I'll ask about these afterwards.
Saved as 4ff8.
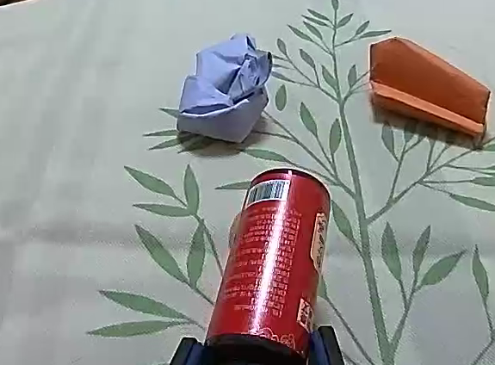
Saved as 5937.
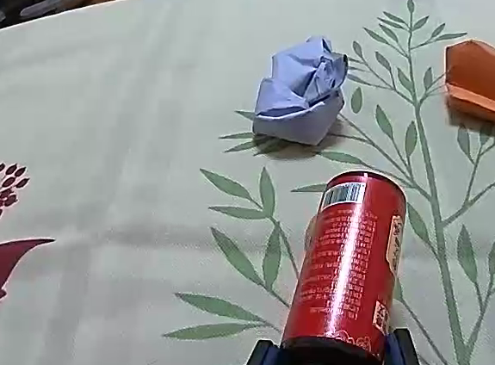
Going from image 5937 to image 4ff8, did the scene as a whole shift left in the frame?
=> yes
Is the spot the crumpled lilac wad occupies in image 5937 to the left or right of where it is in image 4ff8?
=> right
